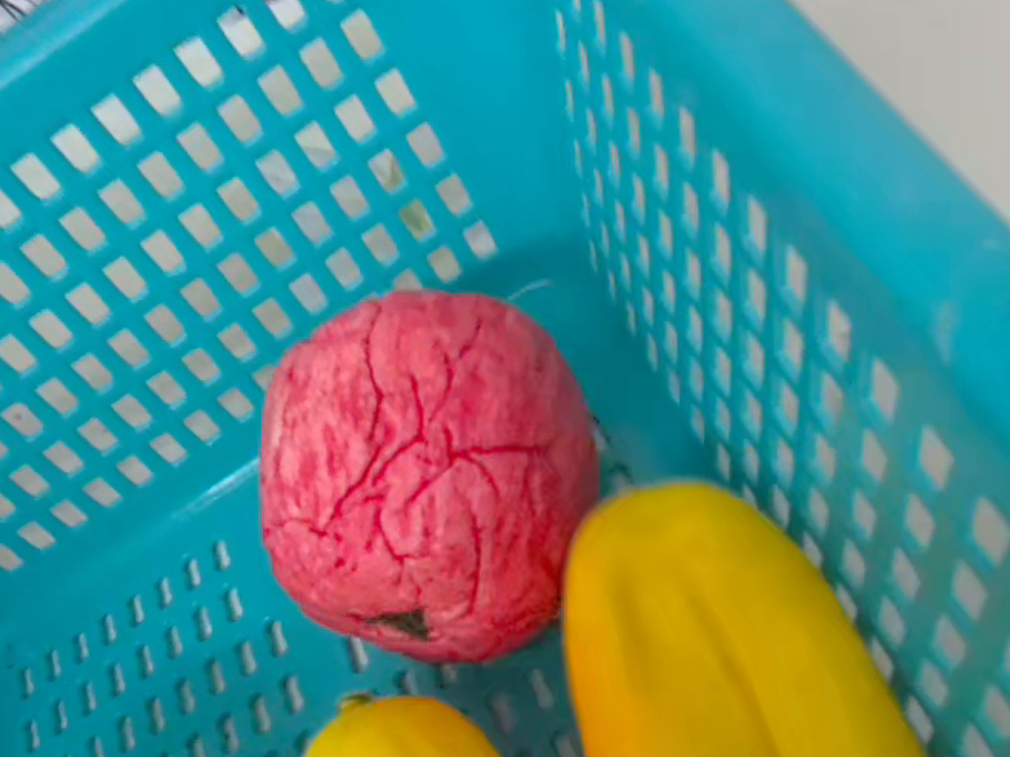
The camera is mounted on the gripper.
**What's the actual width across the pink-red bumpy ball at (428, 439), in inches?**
2.5 in, roughly.

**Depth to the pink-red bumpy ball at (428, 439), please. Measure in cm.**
Approximately 18.6 cm.

